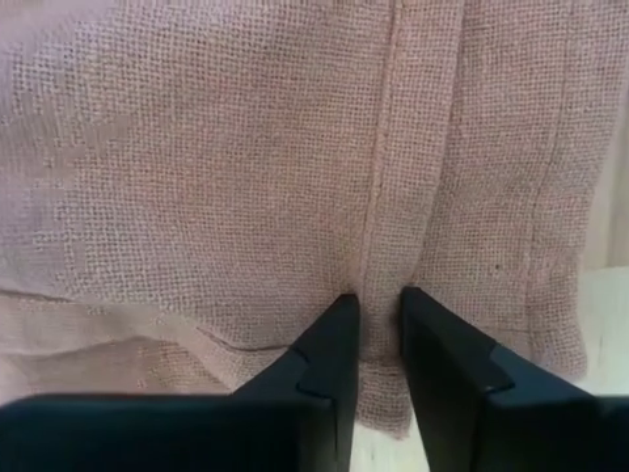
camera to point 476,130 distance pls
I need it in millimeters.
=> Approximately 95 mm.
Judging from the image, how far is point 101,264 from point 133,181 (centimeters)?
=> Around 2.0 cm, point to point.
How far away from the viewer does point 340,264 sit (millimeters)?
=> Depth: 102 mm.
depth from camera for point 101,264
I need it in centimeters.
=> About 9.8 cm from the camera.
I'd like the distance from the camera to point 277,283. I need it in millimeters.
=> Around 101 mm.
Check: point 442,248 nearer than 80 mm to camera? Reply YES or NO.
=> NO
